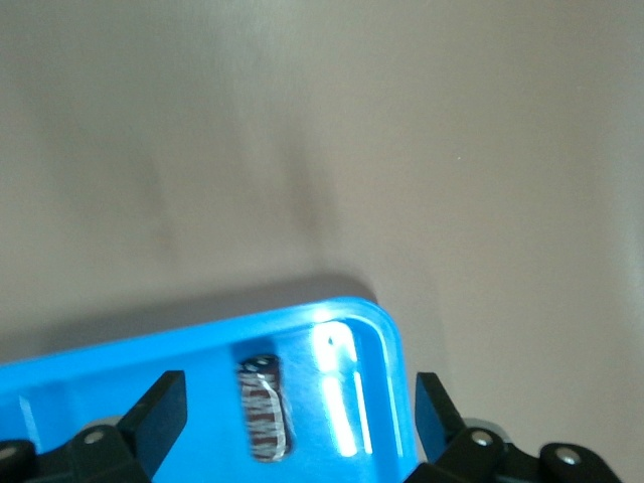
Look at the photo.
**What depth does the camera see pixel (619, 368) at?
A: 526 mm
B: 315 mm**
B

**Depth reading at the tray at pixel (342, 401)?
A: 75 mm
B: 144 mm
C: 529 mm
D: 276 mm**
D

**Pixel (422, 187) is how far from the camera?
A: 269 mm
B: 533 mm
C: 1055 mm**
A

**Estimate how far from the lens pixel (485, 453) is.
A: 145 mm
B: 98 mm
C: 214 mm
D: 317 mm**
B

**Is pixel (607, 242) less than 700 mm out from the lens?
A: No
B: Yes**
B

**Distance between pixel (364, 76) and the tray at pixel (342, 401) please
A: 356 mm
B: 139 mm
C: 223 mm**
C

**i need the depth for pixel (469, 380)
A: 294 mm
B: 185 mm**
A

**How far apart, point to point, are pixel (619, 368) and pixel (422, 187)?
A: 96 mm
B: 227 mm
C: 148 mm
D: 348 mm**
B

